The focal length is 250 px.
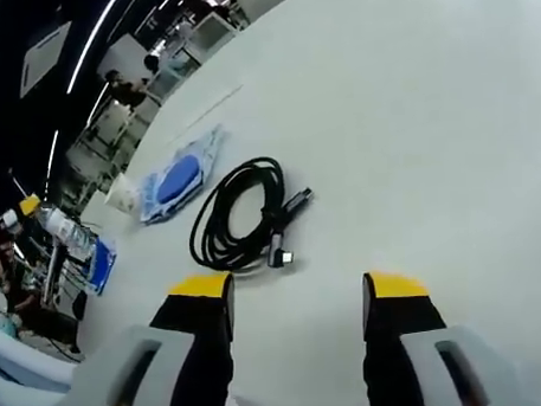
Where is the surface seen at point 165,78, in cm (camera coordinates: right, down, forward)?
(-134.1, -146.8, 260.9)

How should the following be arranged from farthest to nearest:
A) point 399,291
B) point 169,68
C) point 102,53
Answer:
point 102,53 > point 169,68 > point 399,291

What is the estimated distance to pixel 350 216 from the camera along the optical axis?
0.522 feet

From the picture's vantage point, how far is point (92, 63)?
3887 mm

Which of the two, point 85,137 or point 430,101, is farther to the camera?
point 85,137

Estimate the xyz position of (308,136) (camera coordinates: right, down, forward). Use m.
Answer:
(0.036, -0.062, 0.227)

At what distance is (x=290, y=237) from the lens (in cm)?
18.7

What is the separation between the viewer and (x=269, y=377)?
0.140m

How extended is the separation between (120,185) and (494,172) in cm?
50.7

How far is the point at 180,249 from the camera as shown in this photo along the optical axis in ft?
0.960

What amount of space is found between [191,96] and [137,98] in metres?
3.260

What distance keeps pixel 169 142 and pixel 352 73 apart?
0.499 metres

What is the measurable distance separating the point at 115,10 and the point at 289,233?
5.906 metres

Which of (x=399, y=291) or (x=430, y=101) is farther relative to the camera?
(x=430, y=101)

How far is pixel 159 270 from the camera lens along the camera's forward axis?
30.9cm

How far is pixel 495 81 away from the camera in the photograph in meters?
0.109

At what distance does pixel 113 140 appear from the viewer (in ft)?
14.709

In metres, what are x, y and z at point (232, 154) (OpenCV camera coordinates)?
(-0.049, -0.061, 0.312)

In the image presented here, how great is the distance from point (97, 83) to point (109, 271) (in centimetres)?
569.3

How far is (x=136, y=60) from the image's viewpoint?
440.7cm

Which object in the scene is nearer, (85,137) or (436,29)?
(436,29)

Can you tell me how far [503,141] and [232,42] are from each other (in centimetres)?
95.6

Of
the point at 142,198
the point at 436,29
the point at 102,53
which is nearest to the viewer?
the point at 436,29
